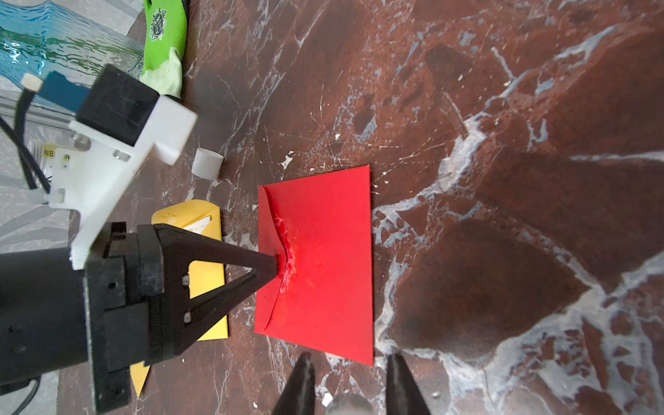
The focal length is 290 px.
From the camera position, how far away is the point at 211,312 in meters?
0.189

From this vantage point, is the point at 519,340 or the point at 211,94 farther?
the point at 211,94

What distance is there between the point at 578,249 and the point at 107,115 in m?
0.222

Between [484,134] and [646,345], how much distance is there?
3.85 inches

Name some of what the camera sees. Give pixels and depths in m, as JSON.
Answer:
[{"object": "green glove", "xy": [164, 27], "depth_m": 0.389}]

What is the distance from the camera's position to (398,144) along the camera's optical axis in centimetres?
17.0

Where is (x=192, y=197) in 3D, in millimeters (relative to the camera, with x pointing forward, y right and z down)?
(326, -152, -11)

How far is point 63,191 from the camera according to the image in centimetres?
15.4

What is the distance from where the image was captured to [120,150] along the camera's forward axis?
15.2 centimetres

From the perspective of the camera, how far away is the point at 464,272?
140mm

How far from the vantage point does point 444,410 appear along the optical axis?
142mm

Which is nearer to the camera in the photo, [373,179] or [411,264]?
[411,264]

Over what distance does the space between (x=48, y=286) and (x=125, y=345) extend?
0.046 metres

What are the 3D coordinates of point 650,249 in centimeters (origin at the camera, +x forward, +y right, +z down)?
(10.0, 11.8, 1.5)

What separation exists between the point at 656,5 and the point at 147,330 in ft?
0.816

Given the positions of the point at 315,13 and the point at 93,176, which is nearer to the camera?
the point at 93,176

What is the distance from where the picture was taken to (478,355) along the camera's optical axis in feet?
0.439

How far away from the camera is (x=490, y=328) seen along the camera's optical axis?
0.132 metres
